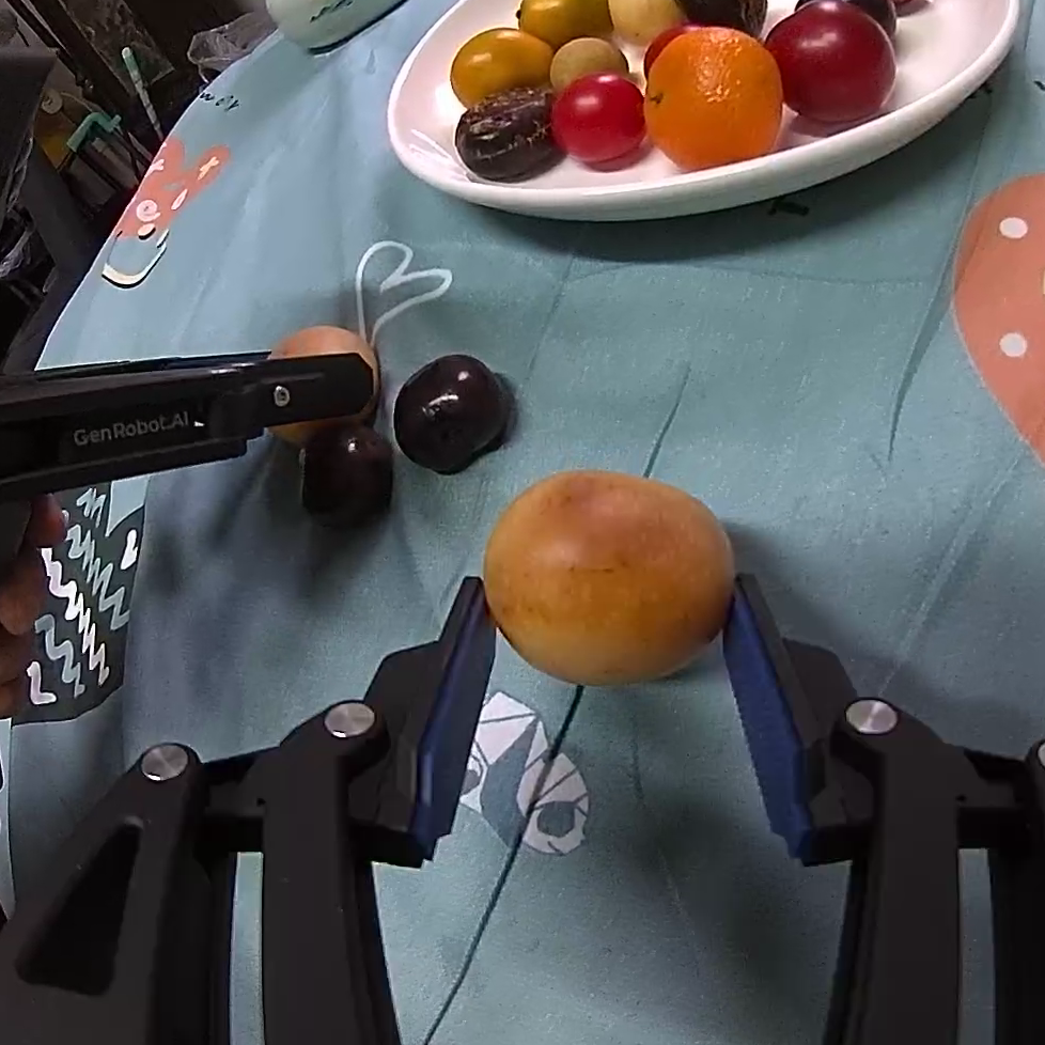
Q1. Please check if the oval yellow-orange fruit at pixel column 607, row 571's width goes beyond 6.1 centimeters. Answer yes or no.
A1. no

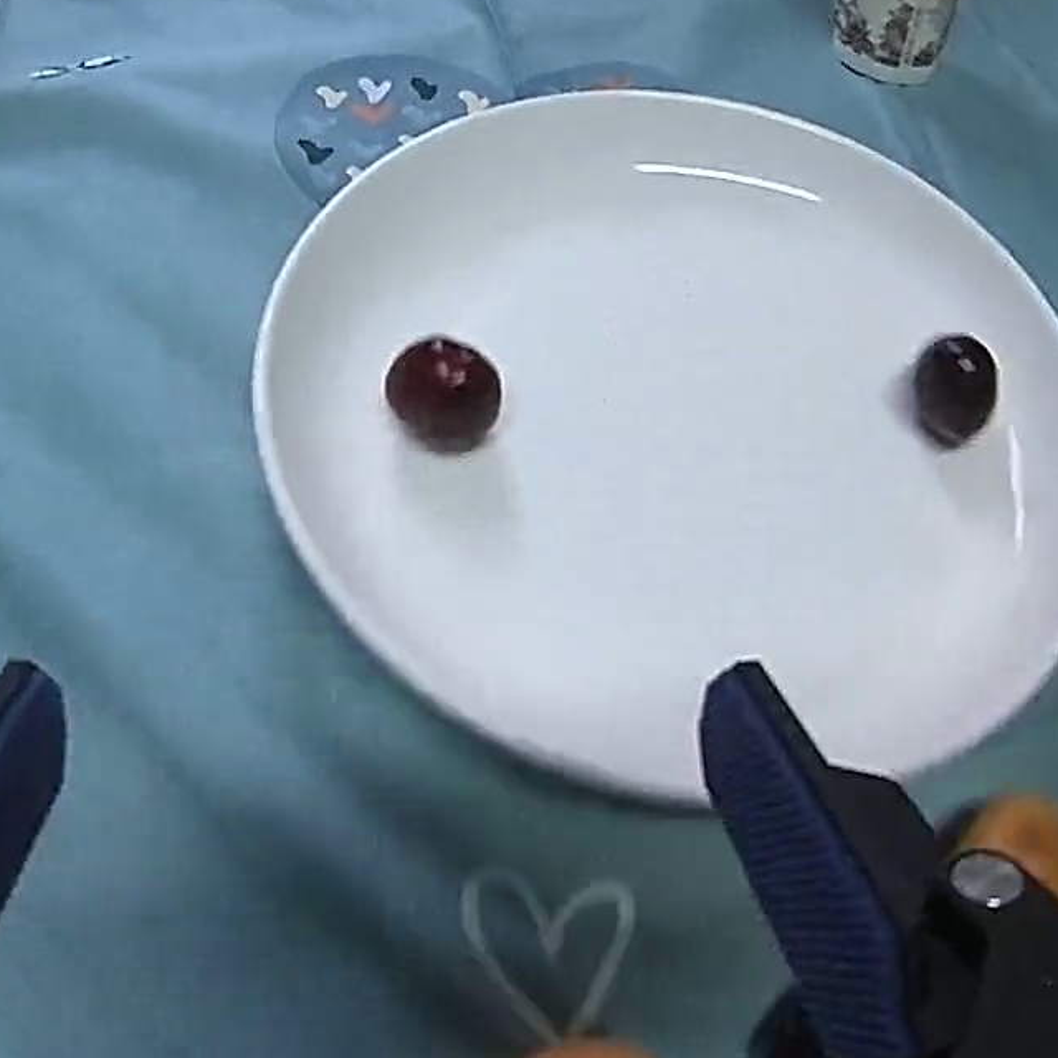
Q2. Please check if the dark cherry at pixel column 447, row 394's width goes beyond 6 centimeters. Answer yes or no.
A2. no

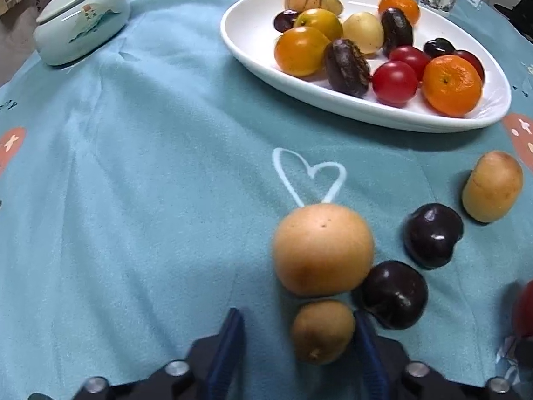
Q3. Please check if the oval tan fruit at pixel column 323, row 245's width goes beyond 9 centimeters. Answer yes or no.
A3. no

